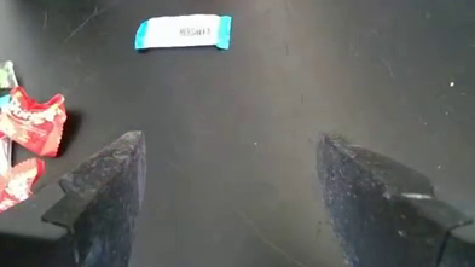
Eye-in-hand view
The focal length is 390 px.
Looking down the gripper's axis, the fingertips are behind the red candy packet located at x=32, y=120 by two hundred thirty-four millimetres.
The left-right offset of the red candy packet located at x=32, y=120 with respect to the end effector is one hundred sixty millimetres left.
